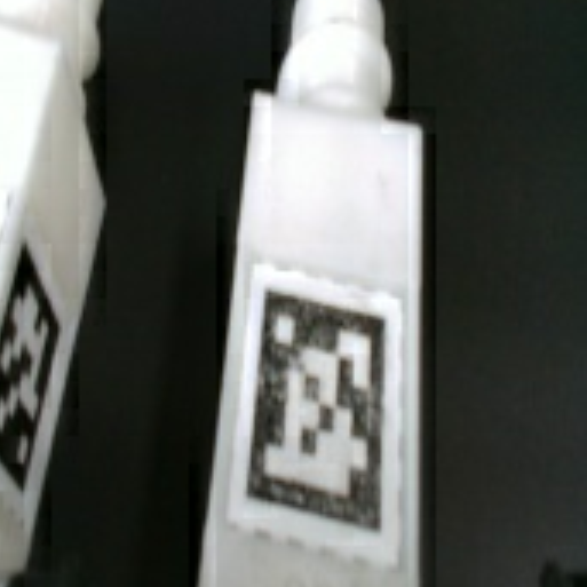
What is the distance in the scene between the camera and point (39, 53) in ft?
0.32

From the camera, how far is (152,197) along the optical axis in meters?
0.12

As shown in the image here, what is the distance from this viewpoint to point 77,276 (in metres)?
0.11

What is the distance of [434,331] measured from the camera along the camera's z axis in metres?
0.12

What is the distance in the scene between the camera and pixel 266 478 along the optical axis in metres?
0.08

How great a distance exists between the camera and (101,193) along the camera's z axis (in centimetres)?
12.2

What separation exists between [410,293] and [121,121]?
78 millimetres

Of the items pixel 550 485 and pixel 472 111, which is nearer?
pixel 550 485

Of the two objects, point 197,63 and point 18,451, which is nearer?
point 18,451

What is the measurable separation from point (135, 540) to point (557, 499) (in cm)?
8.5

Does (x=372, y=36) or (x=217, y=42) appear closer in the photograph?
(x=372, y=36)

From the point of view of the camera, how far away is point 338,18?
0.11m

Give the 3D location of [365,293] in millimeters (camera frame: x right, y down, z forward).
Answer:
(11, 0, 85)

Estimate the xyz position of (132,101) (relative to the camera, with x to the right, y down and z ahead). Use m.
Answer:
(-0.039, -0.026, 0.132)

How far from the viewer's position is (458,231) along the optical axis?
0.13 m

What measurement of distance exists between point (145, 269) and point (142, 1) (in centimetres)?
4.6

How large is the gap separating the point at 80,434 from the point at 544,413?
9.7cm

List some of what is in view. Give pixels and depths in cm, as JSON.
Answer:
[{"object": "leg", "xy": [327, 423], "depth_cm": 7.8}]
